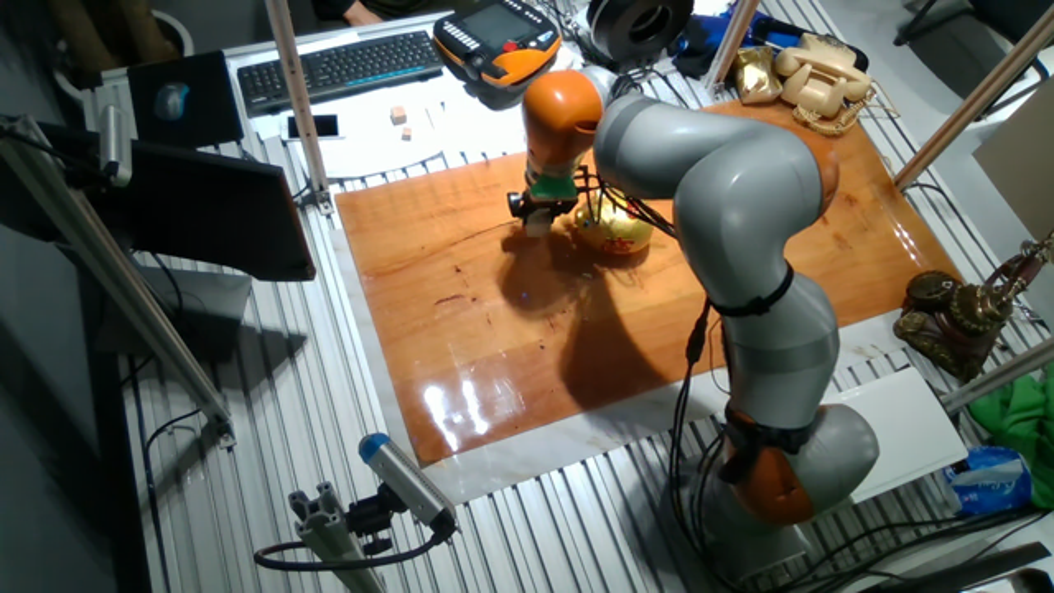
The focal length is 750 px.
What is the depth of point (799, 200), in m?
0.84
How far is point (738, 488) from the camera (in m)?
0.97
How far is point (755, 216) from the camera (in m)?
0.83
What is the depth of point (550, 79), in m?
1.12
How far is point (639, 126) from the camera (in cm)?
98.2
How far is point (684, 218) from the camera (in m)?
0.86
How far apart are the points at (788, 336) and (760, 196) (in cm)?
18.2
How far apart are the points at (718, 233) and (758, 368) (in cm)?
20.1
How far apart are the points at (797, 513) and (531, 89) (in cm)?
70.1
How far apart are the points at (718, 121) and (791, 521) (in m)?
0.52
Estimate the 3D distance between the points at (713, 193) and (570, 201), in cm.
63.1
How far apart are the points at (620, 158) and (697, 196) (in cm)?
18.4
